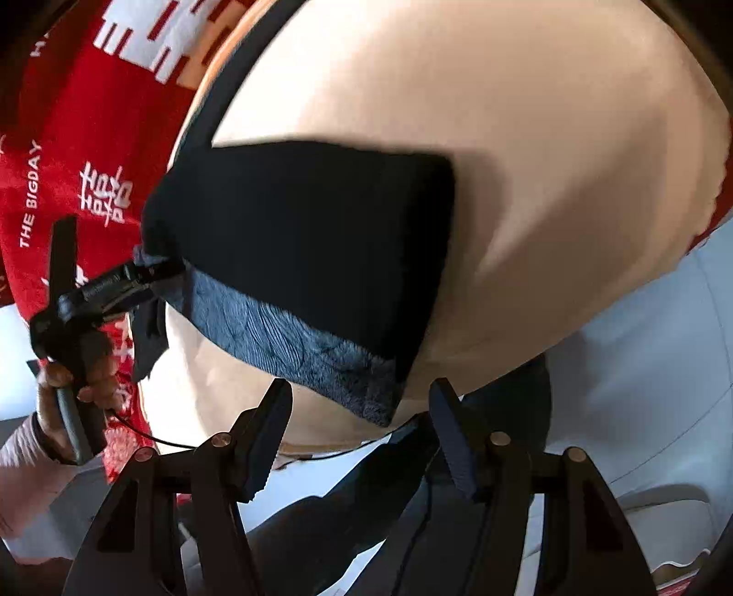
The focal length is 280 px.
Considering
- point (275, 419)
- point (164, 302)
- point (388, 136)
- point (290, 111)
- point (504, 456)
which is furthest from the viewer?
point (164, 302)

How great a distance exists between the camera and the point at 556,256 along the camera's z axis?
86 mm

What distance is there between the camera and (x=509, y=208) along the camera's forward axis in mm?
90

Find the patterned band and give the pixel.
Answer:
[293,348]

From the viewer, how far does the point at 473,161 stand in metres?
0.093

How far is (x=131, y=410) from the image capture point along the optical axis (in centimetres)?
108.8

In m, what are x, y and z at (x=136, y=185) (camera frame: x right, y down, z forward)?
(-0.430, -0.241, 0.371)

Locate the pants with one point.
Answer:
(311, 239)

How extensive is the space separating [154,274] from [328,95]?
0.195m

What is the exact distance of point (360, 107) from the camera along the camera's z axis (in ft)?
0.378

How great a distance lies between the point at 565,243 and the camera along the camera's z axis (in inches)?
3.23

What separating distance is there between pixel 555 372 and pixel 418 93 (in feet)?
1.946

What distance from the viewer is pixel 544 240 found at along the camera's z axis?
0.283ft

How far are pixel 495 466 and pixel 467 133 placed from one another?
0.116 meters

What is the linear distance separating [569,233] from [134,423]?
5.973 feet

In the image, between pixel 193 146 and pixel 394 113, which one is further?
pixel 193 146

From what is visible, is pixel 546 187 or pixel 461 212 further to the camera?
pixel 461 212

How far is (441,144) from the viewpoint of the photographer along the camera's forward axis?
98mm

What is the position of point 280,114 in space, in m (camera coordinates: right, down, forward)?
(-0.055, -0.135, 0.153)
